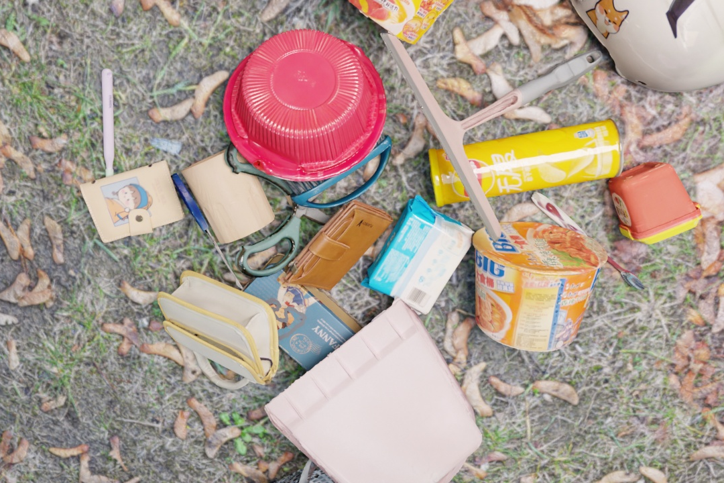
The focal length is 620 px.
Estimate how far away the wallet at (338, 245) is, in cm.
76.7
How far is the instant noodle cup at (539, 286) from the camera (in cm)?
73.6
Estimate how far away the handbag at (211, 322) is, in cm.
81.4
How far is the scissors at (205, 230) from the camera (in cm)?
78.4
